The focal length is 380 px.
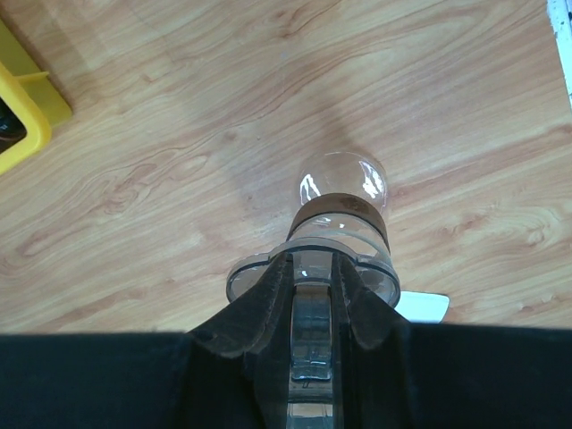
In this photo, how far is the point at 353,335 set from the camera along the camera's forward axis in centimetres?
6.6

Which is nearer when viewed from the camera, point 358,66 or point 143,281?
point 358,66

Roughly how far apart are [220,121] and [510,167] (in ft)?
0.830

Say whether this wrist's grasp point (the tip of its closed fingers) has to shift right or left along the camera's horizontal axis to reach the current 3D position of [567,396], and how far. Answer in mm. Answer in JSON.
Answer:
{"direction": "right", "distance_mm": 19}

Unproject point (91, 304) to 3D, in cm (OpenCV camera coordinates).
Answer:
(-22.7, 10.5, 46.2)

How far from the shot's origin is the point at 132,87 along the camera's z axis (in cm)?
33.4

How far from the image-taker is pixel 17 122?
0.324 meters

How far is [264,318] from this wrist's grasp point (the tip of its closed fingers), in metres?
0.069

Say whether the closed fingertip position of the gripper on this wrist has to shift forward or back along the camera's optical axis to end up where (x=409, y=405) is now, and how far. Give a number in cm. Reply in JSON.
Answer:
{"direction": "back", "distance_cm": 11.6}

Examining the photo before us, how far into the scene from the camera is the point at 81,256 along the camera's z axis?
1.410 ft

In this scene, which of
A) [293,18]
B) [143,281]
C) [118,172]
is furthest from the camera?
[143,281]

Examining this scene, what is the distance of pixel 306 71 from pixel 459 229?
199mm

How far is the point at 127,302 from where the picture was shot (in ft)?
1.483

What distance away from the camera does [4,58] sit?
305mm

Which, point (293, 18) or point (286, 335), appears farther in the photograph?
point (293, 18)

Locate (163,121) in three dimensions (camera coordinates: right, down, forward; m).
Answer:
(-0.108, -0.083, 0.344)

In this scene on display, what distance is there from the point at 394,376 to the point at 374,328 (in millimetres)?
38

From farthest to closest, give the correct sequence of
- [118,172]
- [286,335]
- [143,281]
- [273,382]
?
[143,281]
[118,172]
[286,335]
[273,382]

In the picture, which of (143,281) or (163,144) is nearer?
(163,144)

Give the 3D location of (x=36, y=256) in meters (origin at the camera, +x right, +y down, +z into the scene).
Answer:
(-0.276, 0.046, 0.440)

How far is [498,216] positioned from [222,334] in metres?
0.334

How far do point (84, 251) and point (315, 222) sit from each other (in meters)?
0.324

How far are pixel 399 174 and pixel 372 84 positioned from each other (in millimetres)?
81

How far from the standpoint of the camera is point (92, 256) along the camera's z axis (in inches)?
16.83

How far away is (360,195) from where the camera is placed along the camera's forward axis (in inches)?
12.93

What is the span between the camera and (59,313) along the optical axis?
0.476 metres

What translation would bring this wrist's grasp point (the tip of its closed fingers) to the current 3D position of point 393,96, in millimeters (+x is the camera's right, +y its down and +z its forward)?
(83, -112, 155)
